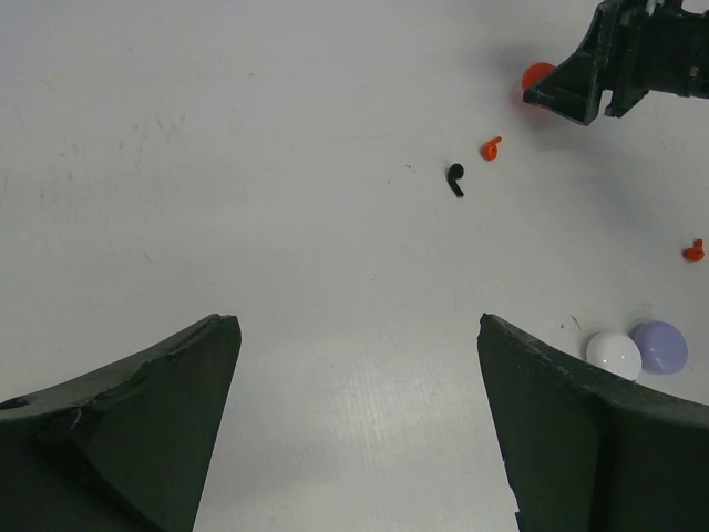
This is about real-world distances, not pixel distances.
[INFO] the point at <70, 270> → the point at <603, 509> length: 0.37 m
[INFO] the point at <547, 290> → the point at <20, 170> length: 0.47 m
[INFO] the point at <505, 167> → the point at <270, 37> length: 0.27 m
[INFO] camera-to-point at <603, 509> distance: 0.07 m
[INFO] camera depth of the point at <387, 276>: 0.38 m
